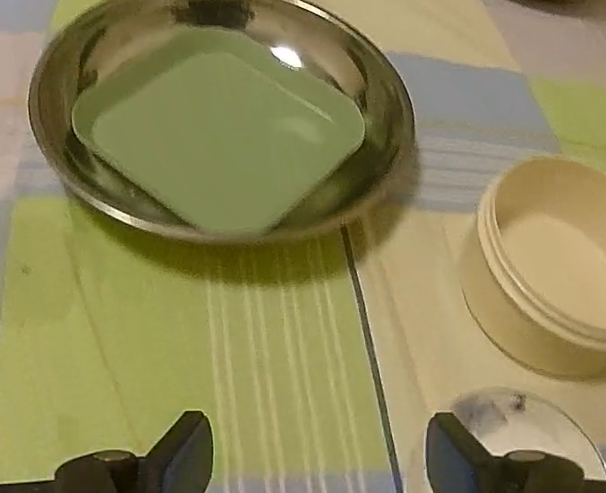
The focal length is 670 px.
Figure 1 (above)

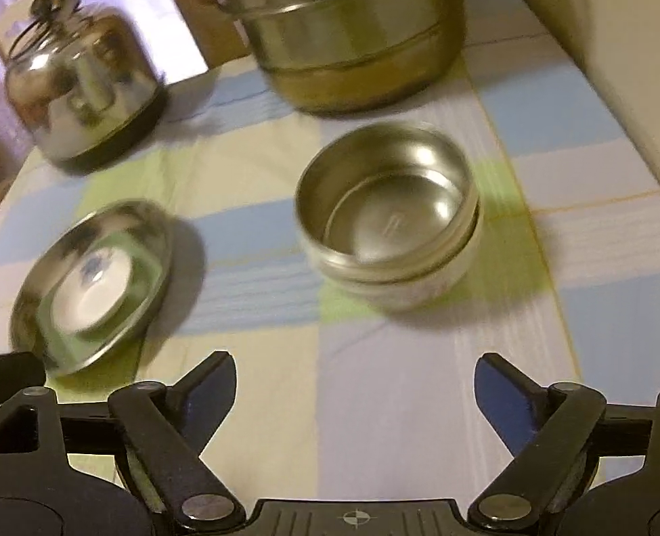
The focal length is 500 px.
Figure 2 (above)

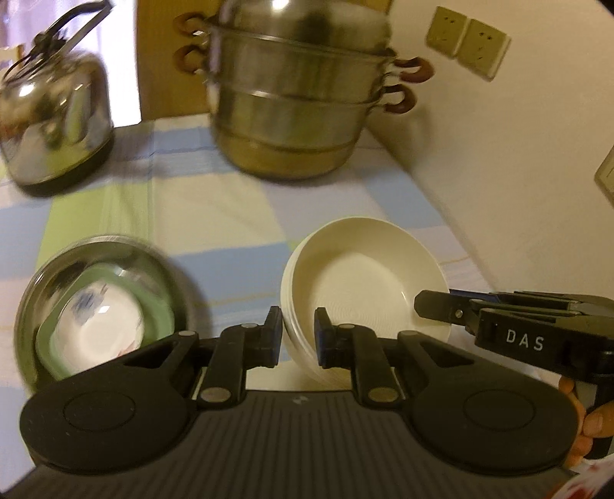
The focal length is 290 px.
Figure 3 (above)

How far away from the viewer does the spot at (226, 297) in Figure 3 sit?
It's about 12 inches away.
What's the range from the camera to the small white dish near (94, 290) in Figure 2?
Estimated at 19 inches.
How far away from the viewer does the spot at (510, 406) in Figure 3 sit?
I'd say 2 inches.
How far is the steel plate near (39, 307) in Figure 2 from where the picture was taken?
Estimated at 19 inches.
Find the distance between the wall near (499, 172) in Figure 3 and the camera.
14 inches, roughly.
